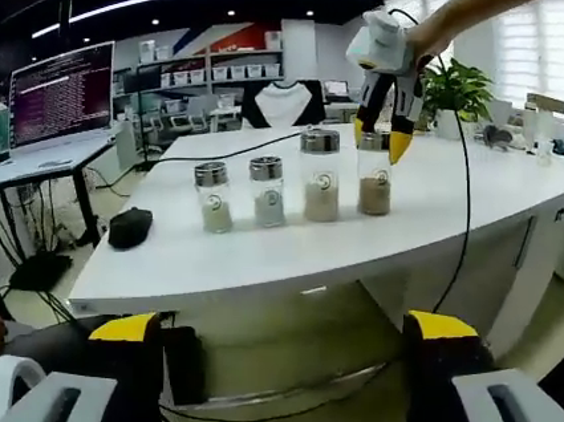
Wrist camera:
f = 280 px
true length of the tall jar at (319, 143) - 12.7 cm
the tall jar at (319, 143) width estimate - 4.7 cm
